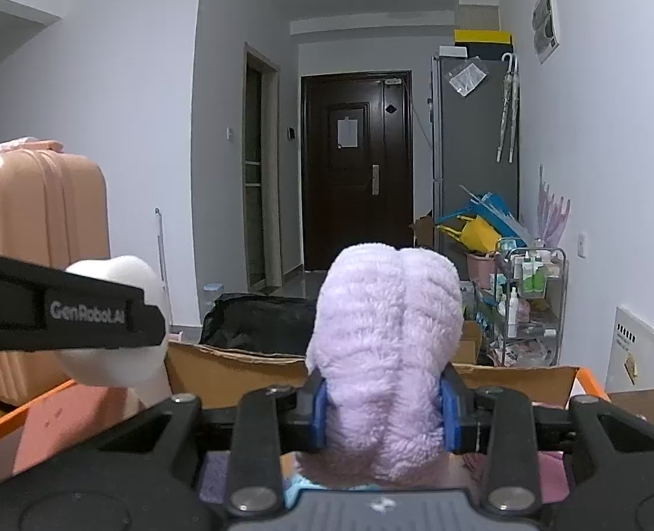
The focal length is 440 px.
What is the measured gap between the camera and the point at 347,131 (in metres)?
4.505

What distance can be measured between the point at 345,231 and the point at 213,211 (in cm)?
206.4

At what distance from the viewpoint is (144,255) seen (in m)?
2.726

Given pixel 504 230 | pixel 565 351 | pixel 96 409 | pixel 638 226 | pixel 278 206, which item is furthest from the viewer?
pixel 278 206

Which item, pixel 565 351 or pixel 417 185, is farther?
pixel 417 185

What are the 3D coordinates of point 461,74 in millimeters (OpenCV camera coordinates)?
(830, -1231, 2534)

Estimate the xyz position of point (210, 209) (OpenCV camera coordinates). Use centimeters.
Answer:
(-78.3, -37.1, 285.1)

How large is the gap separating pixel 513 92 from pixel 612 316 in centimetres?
185.4

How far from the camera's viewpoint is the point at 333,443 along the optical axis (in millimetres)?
110

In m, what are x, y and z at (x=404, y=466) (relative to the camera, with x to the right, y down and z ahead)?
(0.019, 0.054, 0.107)

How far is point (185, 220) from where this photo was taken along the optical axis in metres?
2.624

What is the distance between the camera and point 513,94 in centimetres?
246.4

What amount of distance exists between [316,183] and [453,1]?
2.369 m

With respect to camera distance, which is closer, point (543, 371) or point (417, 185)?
point (543, 371)

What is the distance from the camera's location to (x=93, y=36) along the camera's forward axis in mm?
2546

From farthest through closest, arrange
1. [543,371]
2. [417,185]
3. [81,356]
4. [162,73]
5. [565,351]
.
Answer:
[417,185] > [162,73] > [565,351] > [543,371] > [81,356]

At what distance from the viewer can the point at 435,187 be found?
275.0cm

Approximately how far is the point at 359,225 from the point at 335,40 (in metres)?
2.046

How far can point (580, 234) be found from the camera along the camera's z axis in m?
1.456

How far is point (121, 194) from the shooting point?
2.684m

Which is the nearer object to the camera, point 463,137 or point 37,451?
point 37,451

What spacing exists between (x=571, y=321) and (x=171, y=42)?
273.1cm

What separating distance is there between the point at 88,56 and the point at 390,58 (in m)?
2.983
